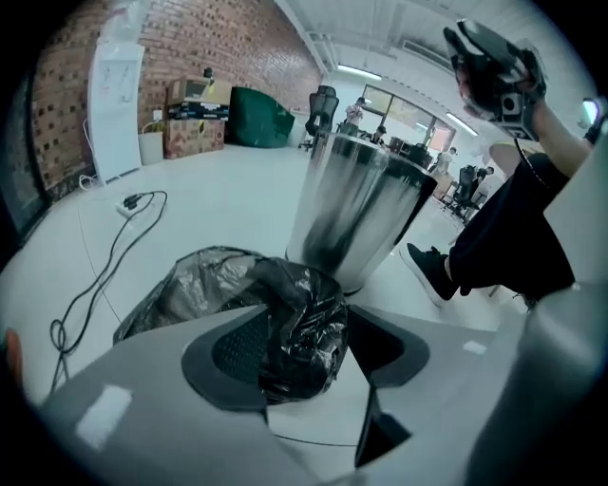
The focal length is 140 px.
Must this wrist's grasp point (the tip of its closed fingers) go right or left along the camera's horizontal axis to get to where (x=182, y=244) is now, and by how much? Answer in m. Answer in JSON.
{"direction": "left", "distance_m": 0.338}

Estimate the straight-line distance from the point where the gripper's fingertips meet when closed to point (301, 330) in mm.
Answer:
80

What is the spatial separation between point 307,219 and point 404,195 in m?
0.174

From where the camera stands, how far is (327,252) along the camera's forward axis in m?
0.276

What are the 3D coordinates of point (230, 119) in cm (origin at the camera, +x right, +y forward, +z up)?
(-93.2, 133.5, 146.2)

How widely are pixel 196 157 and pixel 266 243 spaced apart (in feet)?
3.855

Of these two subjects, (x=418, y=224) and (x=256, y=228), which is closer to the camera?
(x=256, y=228)

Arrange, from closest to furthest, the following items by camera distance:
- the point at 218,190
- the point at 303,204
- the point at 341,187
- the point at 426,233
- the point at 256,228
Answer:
1. the point at 341,187
2. the point at 303,204
3. the point at 256,228
4. the point at 218,190
5. the point at 426,233

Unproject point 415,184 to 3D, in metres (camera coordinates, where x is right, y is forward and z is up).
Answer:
(0.166, 0.180, 0.081)

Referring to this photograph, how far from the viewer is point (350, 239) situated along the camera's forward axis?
0.811 ft

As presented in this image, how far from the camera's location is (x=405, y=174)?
0.564 ft

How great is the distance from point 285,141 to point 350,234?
7.805 feet

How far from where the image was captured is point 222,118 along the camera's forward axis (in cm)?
104.1

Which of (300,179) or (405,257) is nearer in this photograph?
(405,257)

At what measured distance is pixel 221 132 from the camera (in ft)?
3.706

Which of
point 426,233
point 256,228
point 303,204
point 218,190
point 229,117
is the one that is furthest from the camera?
point 229,117

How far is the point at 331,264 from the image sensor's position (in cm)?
28.7

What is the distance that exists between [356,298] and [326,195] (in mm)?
272

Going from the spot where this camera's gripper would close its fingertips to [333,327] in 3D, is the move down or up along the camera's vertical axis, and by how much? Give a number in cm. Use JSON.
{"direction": "down", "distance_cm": 6.6}

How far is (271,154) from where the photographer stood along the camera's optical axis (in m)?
1.457

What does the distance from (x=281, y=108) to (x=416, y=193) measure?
205.9 cm

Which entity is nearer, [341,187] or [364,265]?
[341,187]

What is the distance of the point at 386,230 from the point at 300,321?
0.198 m

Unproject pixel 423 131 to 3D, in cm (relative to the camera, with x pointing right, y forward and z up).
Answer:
(395.9, 336.6, 362.8)

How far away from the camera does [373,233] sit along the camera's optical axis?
9.20 inches

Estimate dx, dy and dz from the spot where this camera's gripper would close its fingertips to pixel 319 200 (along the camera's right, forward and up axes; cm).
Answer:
(1.5, 13.2, 11.8)

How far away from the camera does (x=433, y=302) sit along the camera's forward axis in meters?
0.370
